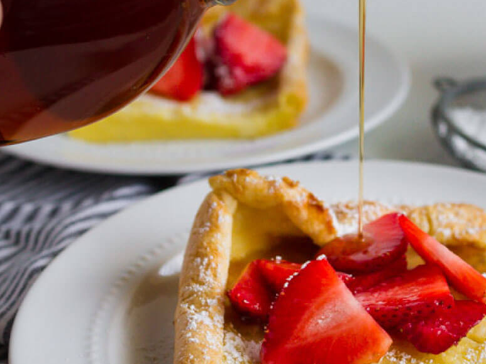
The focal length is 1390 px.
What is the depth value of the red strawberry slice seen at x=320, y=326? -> 406 mm from the camera.
